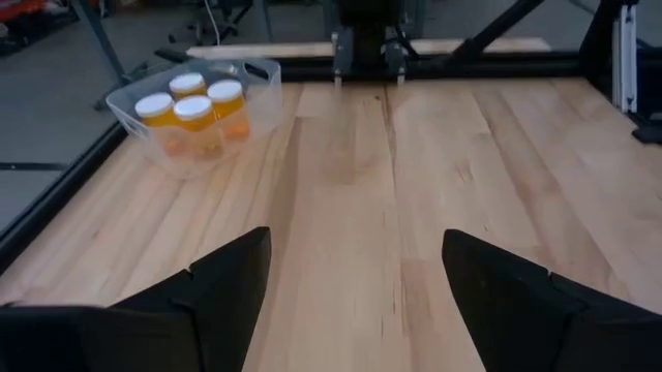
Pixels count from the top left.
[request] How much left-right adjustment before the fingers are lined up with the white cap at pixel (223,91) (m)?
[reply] It comes to 0.154 m to the left.
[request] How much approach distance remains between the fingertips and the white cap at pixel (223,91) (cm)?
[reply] I'd say 35.5 cm.
